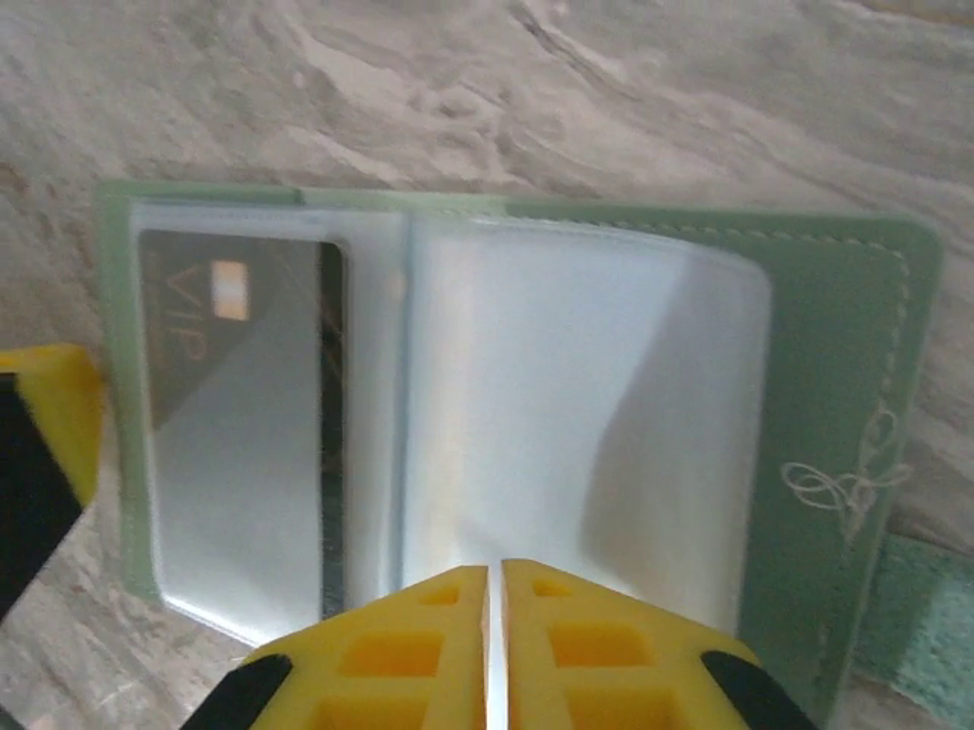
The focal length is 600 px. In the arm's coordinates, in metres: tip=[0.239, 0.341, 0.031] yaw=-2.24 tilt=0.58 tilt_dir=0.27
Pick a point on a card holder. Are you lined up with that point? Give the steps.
Card holder: at (830, 350)
Going straight down, the gripper lands at: (530, 557)
Offset right in the picture ≈ 0.045 m
Offset up in the picture ≈ 0.038 m
Picture right, in the arm's axes = (cos(yaw), sin(yaw)) = (cos(-2.24), sin(-2.24)) = (-0.620, -0.784)
Picture up, in the arm's axes = (-sin(yaw), cos(yaw)) = (0.784, -0.620)
Move = offset right × picture right + offset up × picture up = 0.045 × (-0.620, -0.784) + 0.038 × (0.784, -0.620) = (0.002, -0.059) m
Goal = tip + move = (0.239, 0.341) + (0.002, -0.059) = (0.241, 0.282) m
Distance to move = √(0.002² + (-0.059)²) = 0.059 m
Lined up (within 0.02 m)? 0.059 ≥ 0.02, so no
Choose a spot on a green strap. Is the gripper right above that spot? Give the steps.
Green strap: at (921, 609)
Going straight down, the gripper lands at: (530, 557)
Offset right in the picture ≈ 0.058 m
Offset up in the picture ≈ 0.002 m
Picture right, in the arm's axes = (cos(yaw), sin(yaw)) = (cos(-2.24), sin(-2.24)) = (-0.620, -0.784)
Picture up, in the arm's axes = (-sin(yaw), cos(yaw)) = (0.784, -0.620)
Move = offset right × picture right + offset up × picture up = 0.058 × (-0.620, -0.784) + 0.002 × (0.784, -0.620) = (-0.034, -0.047) m
Goal = tip + move = (0.239, 0.341) + (-0.034, -0.047) = (0.205, 0.294) m
Distance to move = √((-0.034)² + (-0.047)²) = 0.058 m
Lined up (within 0.02 m)? 0.058 ≥ 0.02, so no
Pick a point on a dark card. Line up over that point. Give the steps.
Dark card: at (236, 380)
Going straight down, the gripper lands at: (530, 557)
Offset right in the picture ≈ -0.071 m
Offset up in the picture ≈ 0.028 m
Picture right, in the arm's axes = (cos(yaw), sin(yaw)) = (cos(-2.24), sin(-2.24)) = (-0.620, -0.784)
Picture up, in the arm's axes = (-sin(yaw), cos(yaw)) = (0.784, -0.620)
Move = offset right × picture right + offset up × picture up = -0.071 × (-0.620, -0.784) + 0.028 × (0.784, -0.620) = (0.066, 0.038) m
Goal = tip + move = (0.239, 0.341) + (0.066, 0.038) = (0.305, 0.379) m
Distance to move = √(0.066² + 0.038²) = 0.076 m
Lined up before moving (within 0.02 m)? 0.076 ≥ 0.02, so no
